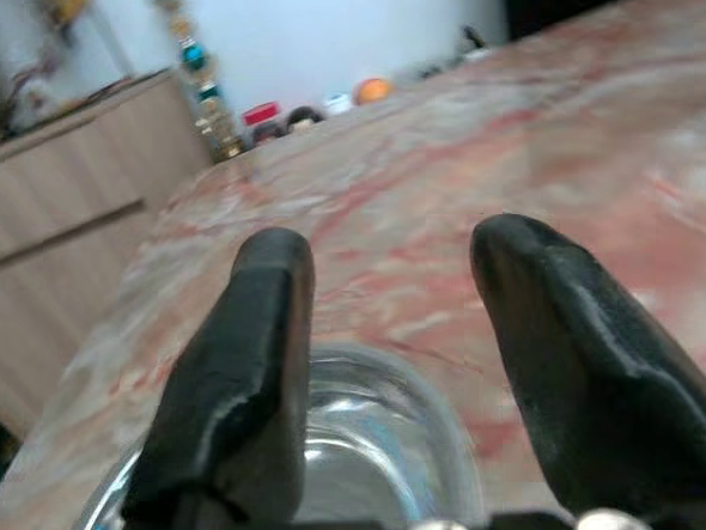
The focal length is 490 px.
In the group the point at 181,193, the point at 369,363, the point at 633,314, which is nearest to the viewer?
the point at 633,314

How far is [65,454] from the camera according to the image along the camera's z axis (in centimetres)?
27.7

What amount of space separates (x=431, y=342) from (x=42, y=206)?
831 millimetres

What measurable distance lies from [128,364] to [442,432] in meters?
0.255

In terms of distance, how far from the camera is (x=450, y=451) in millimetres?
172

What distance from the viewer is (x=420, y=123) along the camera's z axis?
686 millimetres

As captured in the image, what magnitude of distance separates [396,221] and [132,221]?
24.52 inches

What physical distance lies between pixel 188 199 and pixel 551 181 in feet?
1.904

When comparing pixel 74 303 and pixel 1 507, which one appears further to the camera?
pixel 74 303

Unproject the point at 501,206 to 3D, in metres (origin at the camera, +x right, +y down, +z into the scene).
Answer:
(0.111, -0.044, 0.357)

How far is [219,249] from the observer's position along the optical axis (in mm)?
499

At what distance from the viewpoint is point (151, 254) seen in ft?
1.924

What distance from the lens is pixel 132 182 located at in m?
0.851

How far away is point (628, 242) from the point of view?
26.3 cm

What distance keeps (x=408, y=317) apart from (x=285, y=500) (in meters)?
0.198

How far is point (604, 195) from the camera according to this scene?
12.47 inches

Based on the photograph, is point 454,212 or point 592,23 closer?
point 454,212

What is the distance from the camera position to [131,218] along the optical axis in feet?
2.778

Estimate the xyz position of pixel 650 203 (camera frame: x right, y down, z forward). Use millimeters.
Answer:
(179, -37, 289)

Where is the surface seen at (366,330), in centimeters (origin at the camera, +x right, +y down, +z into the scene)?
(0.8, 3.8, 27.4)

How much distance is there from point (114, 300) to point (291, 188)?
0.239 meters

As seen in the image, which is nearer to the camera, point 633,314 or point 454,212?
point 633,314

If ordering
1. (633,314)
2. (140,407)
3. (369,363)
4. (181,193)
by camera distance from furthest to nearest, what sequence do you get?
(181,193)
(140,407)
(369,363)
(633,314)
